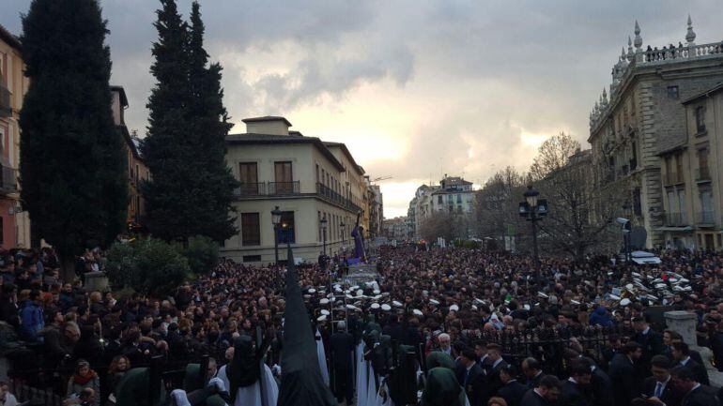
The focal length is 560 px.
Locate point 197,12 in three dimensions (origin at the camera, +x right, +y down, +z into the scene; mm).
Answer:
(-9626, -11199, 33031)

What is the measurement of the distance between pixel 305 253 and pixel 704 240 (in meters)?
26.8

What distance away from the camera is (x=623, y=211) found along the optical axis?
112ft

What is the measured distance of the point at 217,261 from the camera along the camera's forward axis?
87.9ft

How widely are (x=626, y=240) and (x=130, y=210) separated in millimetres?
33990

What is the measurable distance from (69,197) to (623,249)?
25951mm

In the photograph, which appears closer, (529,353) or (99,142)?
(529,353)

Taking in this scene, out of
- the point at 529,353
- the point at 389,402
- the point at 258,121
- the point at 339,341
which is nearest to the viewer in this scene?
the point at 389,402

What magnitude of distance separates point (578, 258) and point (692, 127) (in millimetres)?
15945

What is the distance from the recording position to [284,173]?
42812 mm

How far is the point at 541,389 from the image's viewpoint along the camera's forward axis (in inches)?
211

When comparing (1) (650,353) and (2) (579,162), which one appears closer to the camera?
(1) (650,353)

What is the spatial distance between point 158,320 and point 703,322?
9915 mm

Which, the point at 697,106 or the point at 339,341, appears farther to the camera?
the point at 697,106

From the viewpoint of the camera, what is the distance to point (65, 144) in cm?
1706

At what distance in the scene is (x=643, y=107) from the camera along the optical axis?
4106 cm

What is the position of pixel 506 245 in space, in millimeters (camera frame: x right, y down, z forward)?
(12853, 3744, 49812)

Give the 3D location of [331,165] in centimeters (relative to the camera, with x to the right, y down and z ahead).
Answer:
(-287, -364, 5453)

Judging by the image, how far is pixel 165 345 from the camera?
8109 mm

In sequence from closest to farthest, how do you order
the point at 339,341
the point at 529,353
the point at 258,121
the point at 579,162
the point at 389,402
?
the point at 389,402
the point at 529,353
the point at 339,341
the point at 579,162
the point at 258,121

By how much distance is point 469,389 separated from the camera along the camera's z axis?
6.90 metres

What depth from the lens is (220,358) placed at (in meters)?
8.46

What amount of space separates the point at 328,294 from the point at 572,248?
16.1 metres
